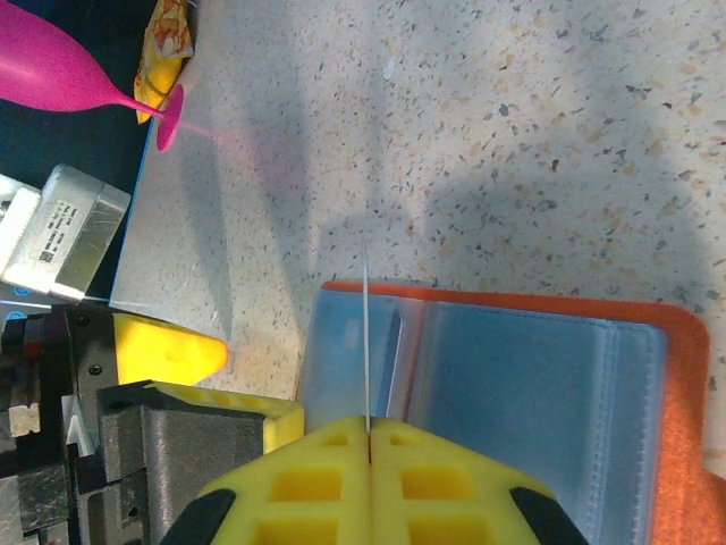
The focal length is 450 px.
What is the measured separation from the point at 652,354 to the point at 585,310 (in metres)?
0.02

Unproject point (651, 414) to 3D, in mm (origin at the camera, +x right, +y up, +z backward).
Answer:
(58, -28, -88)

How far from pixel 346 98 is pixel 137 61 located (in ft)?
1.70

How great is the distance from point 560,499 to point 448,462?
0.147 ft

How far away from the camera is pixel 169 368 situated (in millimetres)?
239

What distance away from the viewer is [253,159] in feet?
0.96

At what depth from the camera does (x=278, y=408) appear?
6.38 inches

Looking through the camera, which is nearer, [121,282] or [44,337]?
[44,337]

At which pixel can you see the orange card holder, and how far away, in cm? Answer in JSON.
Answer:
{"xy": [533, 386], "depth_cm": 10.7}

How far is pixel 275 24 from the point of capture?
0.31 m

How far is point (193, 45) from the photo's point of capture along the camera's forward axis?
469 mm

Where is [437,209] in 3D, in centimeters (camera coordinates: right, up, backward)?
(2.6, 2.4, -15.9)

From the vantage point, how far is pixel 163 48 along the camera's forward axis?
473mm

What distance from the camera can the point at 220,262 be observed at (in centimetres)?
30.2

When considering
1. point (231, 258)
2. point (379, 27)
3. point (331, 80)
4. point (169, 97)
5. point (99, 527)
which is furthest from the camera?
point (169, 97)

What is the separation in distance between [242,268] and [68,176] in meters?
0.14

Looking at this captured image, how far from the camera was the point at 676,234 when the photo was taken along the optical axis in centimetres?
10.1

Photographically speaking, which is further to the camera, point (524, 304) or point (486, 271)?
point (486, 271)
